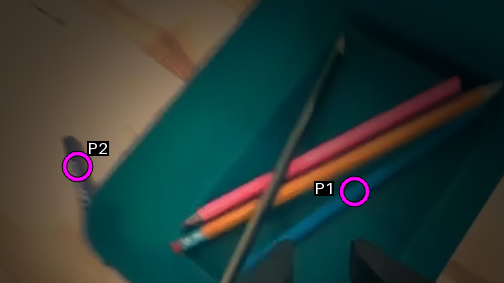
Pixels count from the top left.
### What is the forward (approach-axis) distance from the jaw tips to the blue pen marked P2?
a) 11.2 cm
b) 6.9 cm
a

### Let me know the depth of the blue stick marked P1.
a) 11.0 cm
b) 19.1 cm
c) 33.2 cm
b

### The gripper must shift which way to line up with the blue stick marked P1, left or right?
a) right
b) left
a

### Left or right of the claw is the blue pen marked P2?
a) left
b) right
a

